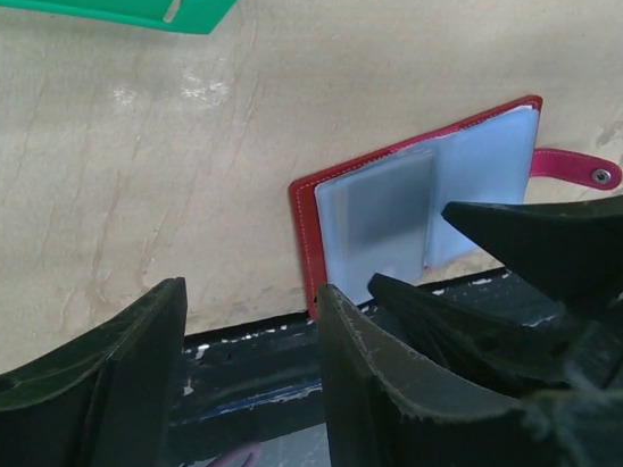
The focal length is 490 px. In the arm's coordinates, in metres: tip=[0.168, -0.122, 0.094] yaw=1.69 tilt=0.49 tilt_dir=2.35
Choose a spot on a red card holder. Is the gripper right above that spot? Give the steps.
Red card holder: pixel (571, 166)
Going straight down, the gripper lands at: (179, 168)
Error right in the image ≈ 0.238 m
Error up in the image ≈ -0.033 m
Image right, in the arm's axes = (cos(yaw), sin(yaw)) = (cos(1.69), sin(1.69)) = (-0.119, 0.993)
Image up, in the arm's axes = (-sin(yaw), cos(yaw)) = (-0.993, -0.119)
Move = error right * image right + error up * image up = 0.238 * (-0.119, 0.993) + (-0.033) * (-0.993, -0.119) = (0.004, 0.240) m
Goal = tip + move = (0.168, -0.122) + (0.004, 0.240) = (0.172, 0.118) m
Distance to move = sqrt(0.004^2 + 0.240^2) = 0.240 m
Lined up (within 0.02 m)? 0.240 >= 0.02, so no
